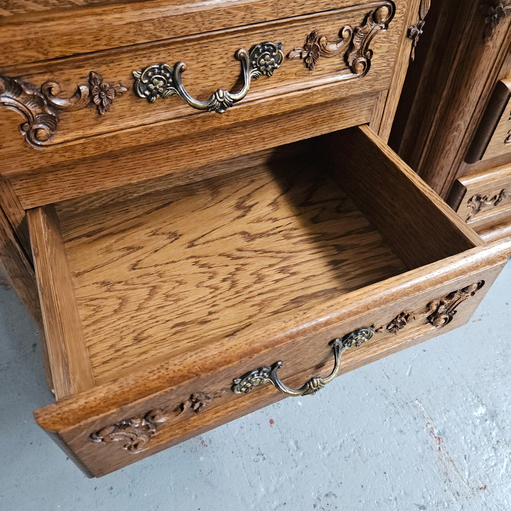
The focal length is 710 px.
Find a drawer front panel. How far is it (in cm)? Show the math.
Pixel: (300, 358)
Edge pixels: (64, 443), (500, 268)
Apparent size = √((500 − 64)² + (443 − 268)²) = 470 px
True size ≈ 44.0 cm
Depth = focal length × true size ÷ apparent size = 710 × 44.0 ÷ 470 = 66.5 cm
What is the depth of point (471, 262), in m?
0.683
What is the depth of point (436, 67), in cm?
88.5
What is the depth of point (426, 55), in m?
0.880
